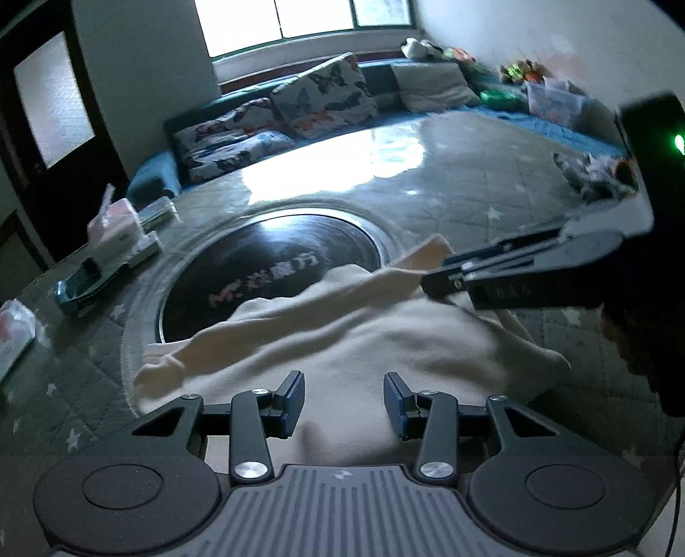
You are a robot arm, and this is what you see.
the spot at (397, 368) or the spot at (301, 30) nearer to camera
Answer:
spot at (397, 368)
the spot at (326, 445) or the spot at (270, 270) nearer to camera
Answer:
spot at (326, 445)
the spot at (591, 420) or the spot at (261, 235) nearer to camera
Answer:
spot at (591, 420)
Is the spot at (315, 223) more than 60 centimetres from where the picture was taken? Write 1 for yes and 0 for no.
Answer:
0
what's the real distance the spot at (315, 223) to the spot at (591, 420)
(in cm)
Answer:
32.9
